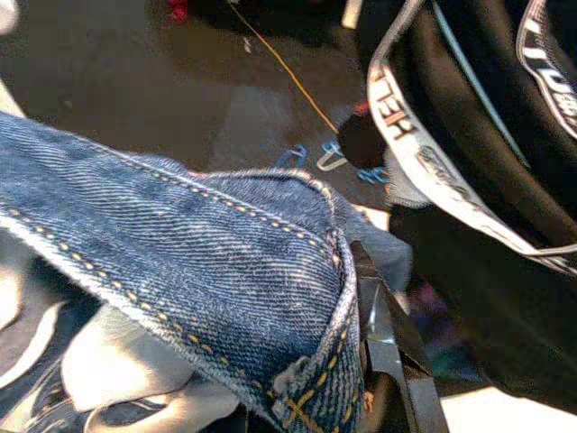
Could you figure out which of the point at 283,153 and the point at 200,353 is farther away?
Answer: the point at 283,153
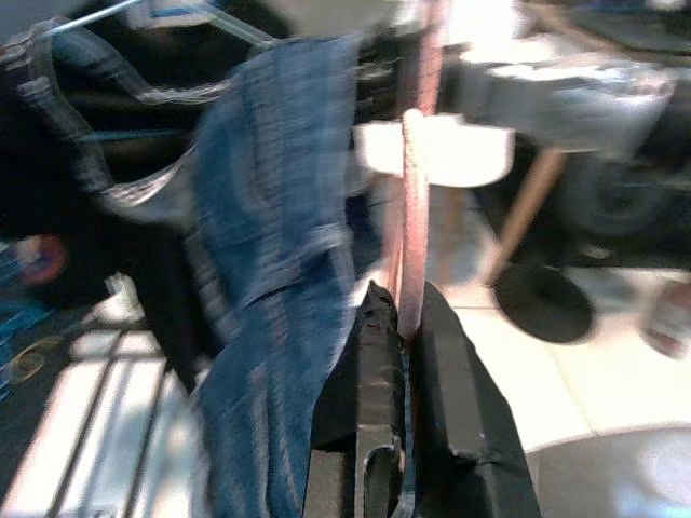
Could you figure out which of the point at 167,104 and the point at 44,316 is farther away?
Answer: the point at 44,316
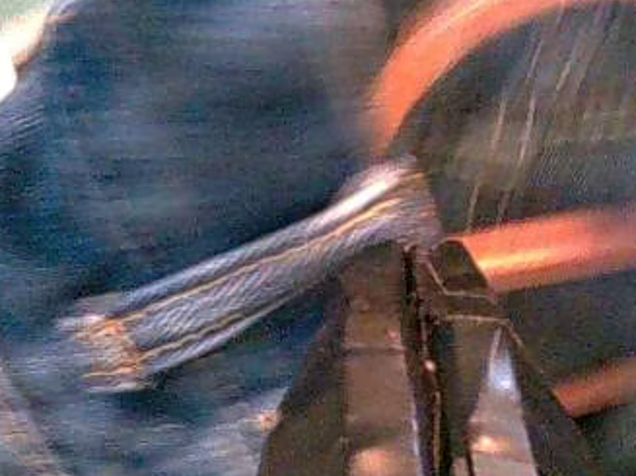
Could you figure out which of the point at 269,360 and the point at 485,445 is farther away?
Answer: the point at 269,360
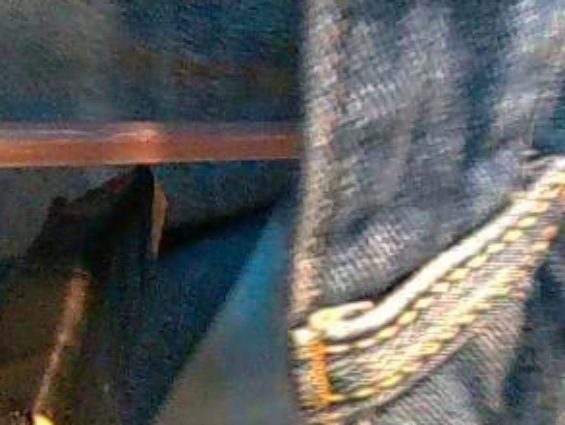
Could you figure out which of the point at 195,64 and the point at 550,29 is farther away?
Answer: the point at 195,64
